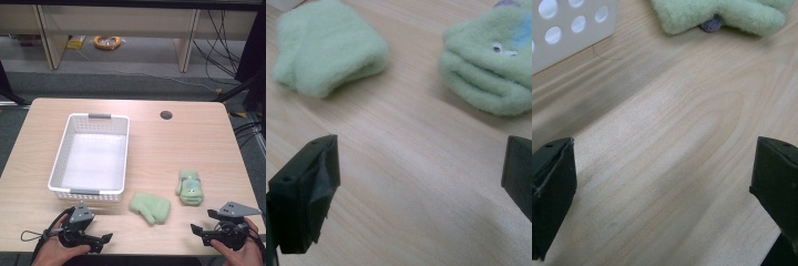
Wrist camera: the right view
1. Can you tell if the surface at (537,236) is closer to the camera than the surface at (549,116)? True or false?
true
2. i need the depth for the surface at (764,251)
In this image, the depth of the surface at (764,251) is roughly 0.115 meters.
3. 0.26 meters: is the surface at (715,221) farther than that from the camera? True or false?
false
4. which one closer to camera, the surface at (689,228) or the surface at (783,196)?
The surface at (689,228) and the surface at (783,196) differ in depth, and the closer of them is the surface at (783,196).
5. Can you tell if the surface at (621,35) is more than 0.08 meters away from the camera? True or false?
true
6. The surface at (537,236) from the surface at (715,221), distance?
Measured in 3D, the distance from the surface at (537,236) to the surface at (715,221) is 0.080 meters.
